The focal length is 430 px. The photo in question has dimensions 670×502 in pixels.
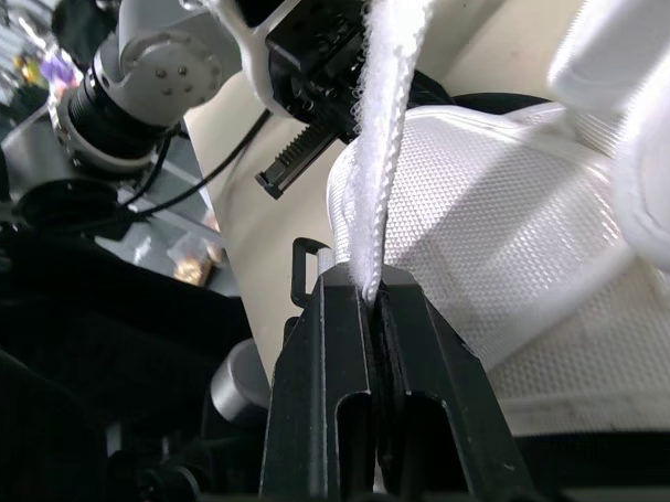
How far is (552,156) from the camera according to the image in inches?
4.61

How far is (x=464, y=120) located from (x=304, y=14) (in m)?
0.081

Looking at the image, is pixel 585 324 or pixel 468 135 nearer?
pixel 585 324

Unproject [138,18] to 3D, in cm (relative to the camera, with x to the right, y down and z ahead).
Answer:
(-9.7, -11.5, 20.9)

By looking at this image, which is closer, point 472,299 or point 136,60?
point 472,299

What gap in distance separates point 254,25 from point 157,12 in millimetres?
71

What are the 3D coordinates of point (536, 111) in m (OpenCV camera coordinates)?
(0.072, -0.050, 0.153)

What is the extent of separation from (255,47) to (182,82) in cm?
7.5

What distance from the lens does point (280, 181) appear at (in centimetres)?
19.5

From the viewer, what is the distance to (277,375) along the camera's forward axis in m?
0.065

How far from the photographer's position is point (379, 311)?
0.074m

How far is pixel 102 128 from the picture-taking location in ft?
0.842

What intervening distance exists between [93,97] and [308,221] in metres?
0.144

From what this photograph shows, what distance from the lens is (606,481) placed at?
10.2 centimetres

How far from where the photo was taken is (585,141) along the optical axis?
12.5cm

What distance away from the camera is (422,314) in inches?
2.77

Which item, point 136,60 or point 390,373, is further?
point 136,60

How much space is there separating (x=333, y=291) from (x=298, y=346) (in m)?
0.012

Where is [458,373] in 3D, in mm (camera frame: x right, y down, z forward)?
(18, 18, 63)

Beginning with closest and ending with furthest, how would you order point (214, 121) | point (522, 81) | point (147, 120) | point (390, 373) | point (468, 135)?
point (390, 373)
point (468, 135)
point (522, 81)
point (147, 120)
point (214, 121)

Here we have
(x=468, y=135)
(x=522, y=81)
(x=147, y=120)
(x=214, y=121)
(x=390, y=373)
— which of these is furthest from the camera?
(x=214, y=121)

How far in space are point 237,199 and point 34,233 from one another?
143 mm

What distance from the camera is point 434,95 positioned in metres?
0.175
